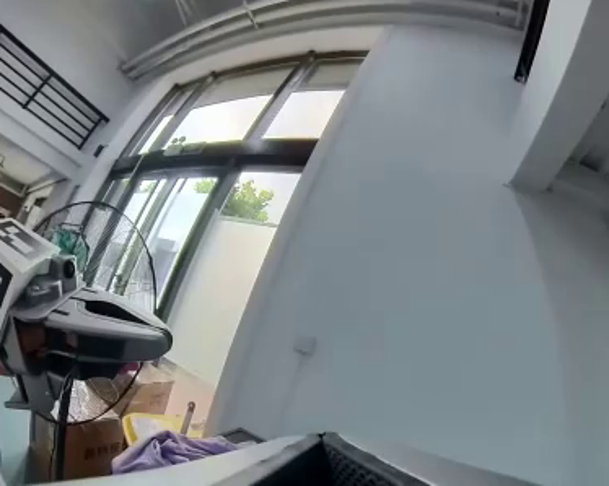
camera range to point (129, 127)	3.28 meters.
the cloth z-depth	0.40 meters.
farther from viewpoint point (398, 348) vs point (188, 223)	Point (188, 223).
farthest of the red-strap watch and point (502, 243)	Red-strap watch not found.
